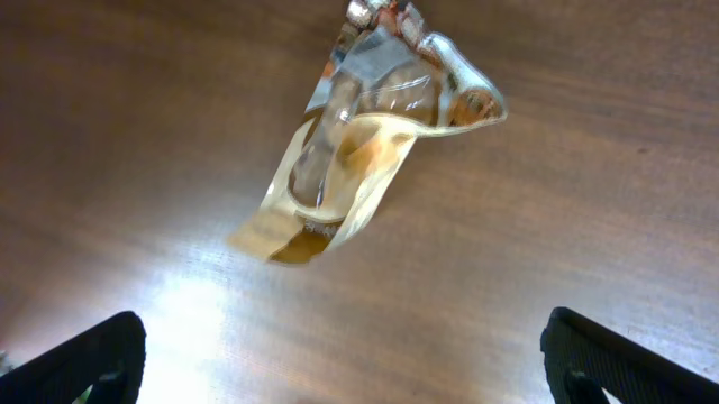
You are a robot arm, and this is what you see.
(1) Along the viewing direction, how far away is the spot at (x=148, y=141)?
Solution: The camera is 314 millimetres from the spot at (x=148, y=141).
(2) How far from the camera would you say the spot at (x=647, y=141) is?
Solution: The spot at (x=647, y=141) sits about 245 millimetres away.
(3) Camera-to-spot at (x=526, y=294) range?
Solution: It's roughly 283 millimetres from the lens.
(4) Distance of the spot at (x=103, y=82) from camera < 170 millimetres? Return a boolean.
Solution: False
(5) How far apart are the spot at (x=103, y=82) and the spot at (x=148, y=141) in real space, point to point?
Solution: Roughly 63 millimetres in a straight line.
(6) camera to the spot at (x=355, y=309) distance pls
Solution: 312 millimetres.
